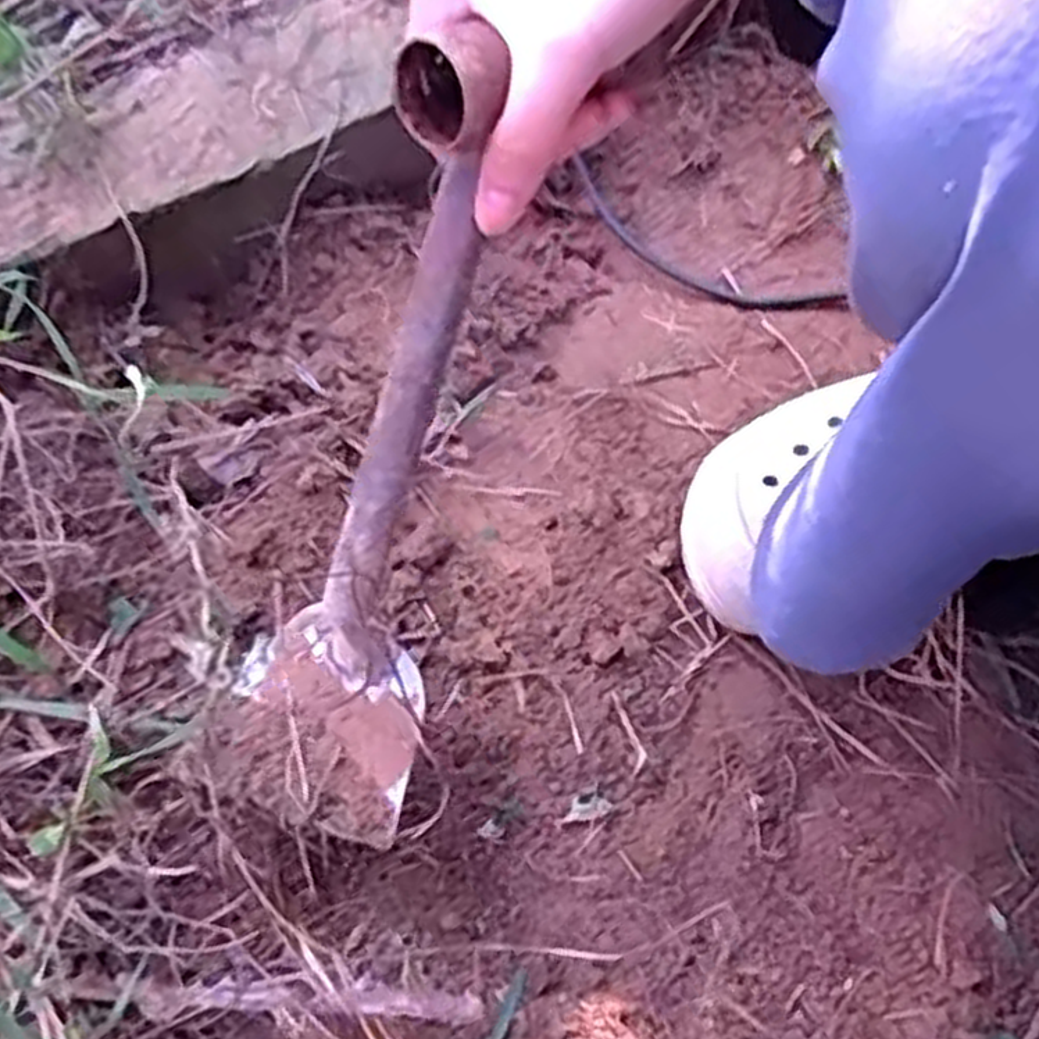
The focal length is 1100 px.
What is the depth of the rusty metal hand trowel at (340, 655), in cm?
38.0
